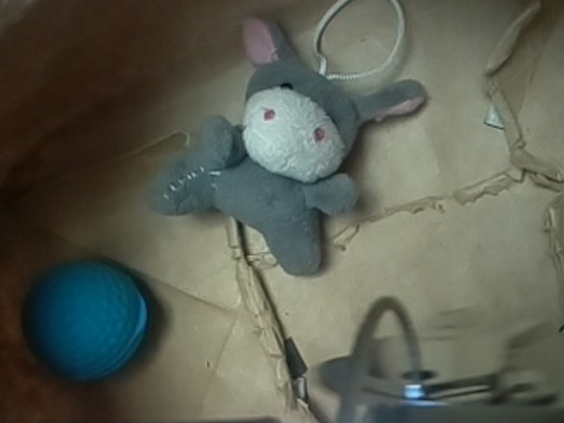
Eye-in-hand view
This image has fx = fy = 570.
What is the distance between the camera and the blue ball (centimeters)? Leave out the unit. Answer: 18.7
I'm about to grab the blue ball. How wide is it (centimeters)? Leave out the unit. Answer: 4.0
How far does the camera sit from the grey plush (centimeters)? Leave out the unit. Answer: 18.0
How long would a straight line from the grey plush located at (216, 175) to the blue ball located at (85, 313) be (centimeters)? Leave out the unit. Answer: 6.3
